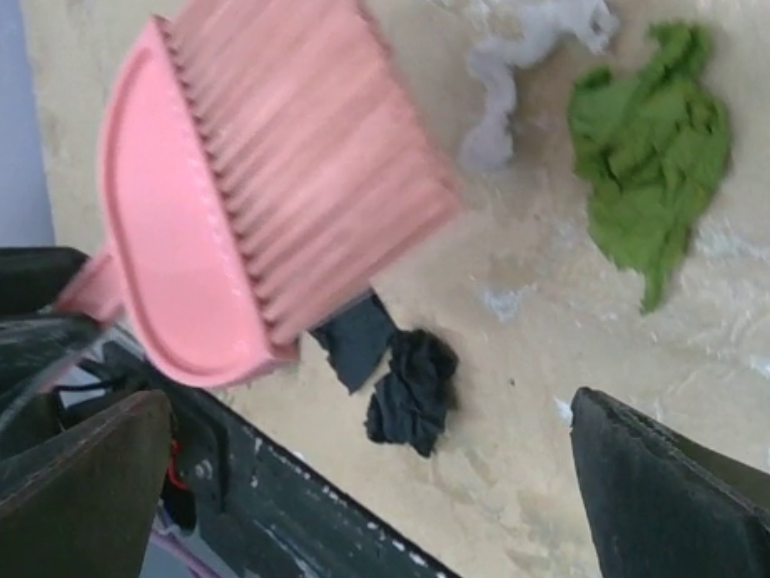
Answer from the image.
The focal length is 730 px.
### In the camera image, with column numbers increasing leftward, does the green wad have a smaller or larger column number than the gripper?
Smaller

### To put the green wad at the image centre by turning the camera, should the camera turn left or right?
Right

